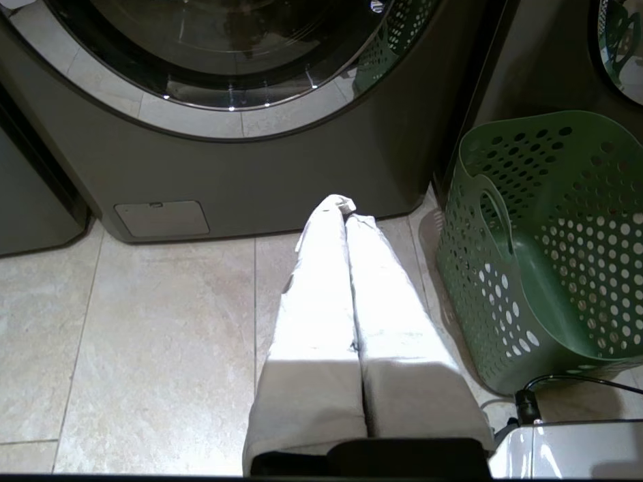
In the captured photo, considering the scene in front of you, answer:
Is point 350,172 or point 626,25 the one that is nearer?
point 626,25

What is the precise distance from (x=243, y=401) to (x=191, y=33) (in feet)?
1.923

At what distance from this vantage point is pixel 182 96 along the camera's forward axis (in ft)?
2.103

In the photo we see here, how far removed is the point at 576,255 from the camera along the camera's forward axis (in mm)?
809

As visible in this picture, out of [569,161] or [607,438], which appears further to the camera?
[569,161]

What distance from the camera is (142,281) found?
88.4 cm

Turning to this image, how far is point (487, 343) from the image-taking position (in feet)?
2.255

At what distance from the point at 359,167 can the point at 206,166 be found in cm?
26.8

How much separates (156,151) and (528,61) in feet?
1.880

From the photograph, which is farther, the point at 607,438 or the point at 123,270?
the point at 123,270

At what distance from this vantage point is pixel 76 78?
57.8cm

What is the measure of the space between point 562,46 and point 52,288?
97.6 cm

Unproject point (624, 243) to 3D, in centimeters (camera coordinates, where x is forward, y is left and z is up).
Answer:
(70.8, -47.1, -0.3)

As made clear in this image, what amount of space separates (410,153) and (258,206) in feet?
0.974

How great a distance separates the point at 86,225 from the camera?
92.9cm

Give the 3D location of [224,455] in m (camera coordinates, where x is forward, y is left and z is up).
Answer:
(0.713, 0.158, -0.350)

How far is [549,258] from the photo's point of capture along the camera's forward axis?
0.876m

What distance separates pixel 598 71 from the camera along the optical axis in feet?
2.143

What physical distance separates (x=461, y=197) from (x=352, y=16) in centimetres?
29.9

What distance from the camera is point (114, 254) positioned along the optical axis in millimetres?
915

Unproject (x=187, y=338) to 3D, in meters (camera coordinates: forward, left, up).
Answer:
(0.823, 0.252, -0.183)
